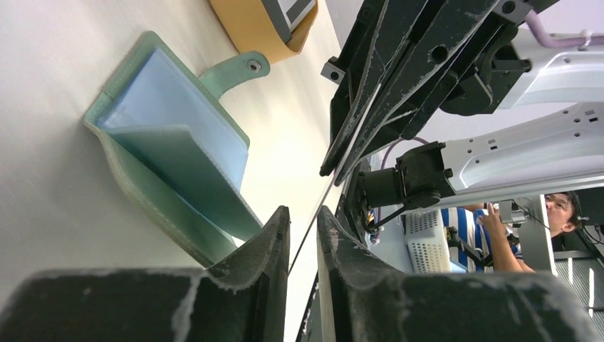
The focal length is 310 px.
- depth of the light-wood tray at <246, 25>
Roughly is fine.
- About 245 mm
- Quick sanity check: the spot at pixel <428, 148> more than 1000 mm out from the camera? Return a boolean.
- False
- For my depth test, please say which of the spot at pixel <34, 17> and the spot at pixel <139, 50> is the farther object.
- The spot at pixel <139, 50>
